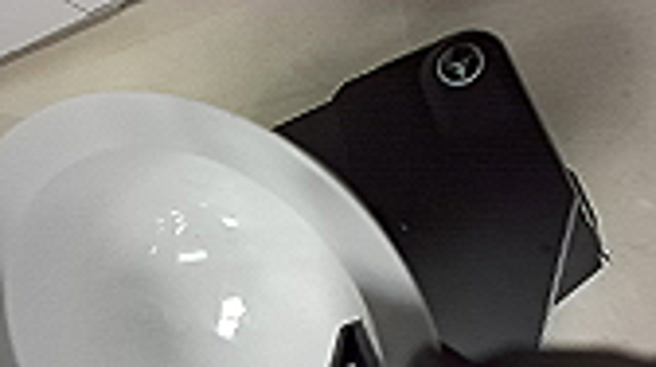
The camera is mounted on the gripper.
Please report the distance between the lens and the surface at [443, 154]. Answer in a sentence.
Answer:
It's about 16.4 inches away.
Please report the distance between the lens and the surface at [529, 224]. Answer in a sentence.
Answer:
It's about 14.2 inches away.
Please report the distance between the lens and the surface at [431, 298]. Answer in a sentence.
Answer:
It's about 15.2 inches away.
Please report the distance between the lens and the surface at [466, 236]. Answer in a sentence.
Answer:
It's about 15.2 inches away.
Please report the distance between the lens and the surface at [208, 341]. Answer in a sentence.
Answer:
It's about 6.5 inches away.
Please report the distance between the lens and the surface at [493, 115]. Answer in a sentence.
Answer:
It's about 15.9 inches away.
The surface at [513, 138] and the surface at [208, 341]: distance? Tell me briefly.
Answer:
Best guess: 14.4 inches.
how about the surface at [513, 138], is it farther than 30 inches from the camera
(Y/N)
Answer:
N.
